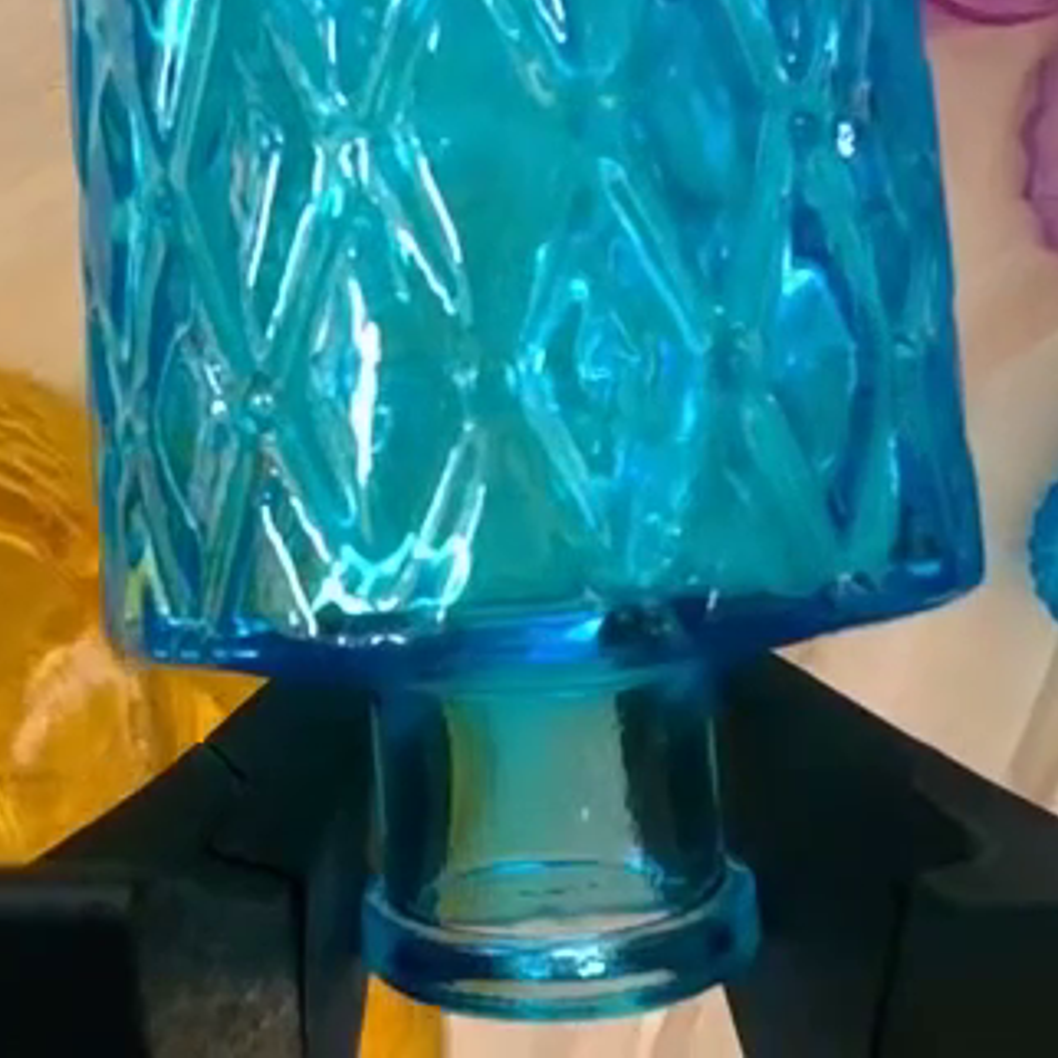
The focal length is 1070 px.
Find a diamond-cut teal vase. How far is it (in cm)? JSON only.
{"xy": [510, 267], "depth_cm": 6.9}
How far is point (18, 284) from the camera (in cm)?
17.3
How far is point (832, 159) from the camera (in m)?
0.073
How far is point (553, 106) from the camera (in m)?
0.069
